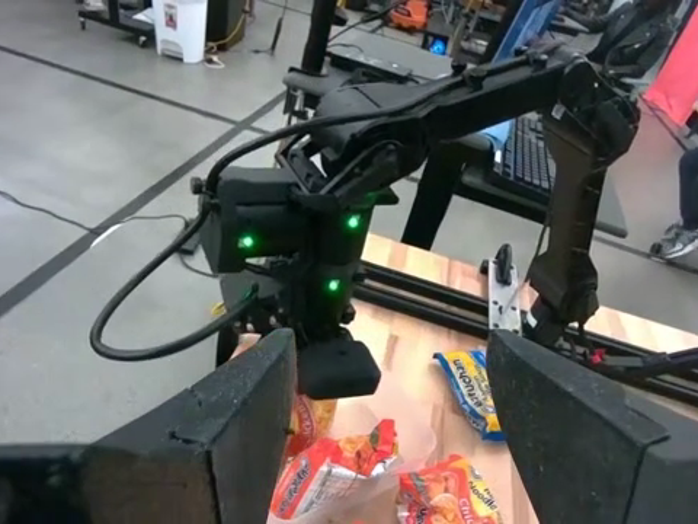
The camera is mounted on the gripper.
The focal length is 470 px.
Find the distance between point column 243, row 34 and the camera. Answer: 4.46 meters
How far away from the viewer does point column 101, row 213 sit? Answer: 2.10 meters
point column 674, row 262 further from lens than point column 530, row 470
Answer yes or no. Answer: yes
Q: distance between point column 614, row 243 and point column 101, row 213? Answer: 2.80 meters
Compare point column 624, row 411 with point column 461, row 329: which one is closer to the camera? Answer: point column 624, row 411
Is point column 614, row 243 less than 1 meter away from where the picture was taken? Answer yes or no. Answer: no
